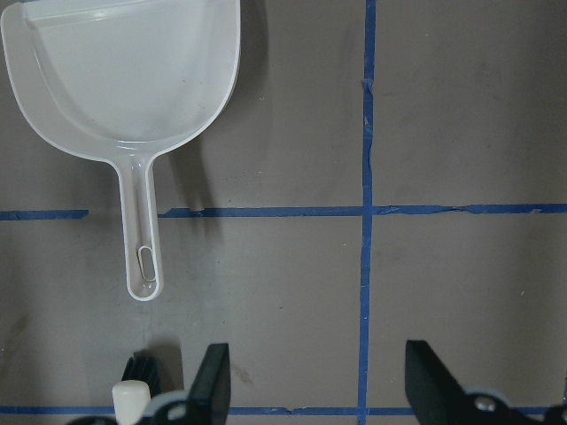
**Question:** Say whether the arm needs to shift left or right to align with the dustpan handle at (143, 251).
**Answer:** Left, I think.

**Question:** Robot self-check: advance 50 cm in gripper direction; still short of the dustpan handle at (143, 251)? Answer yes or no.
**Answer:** no

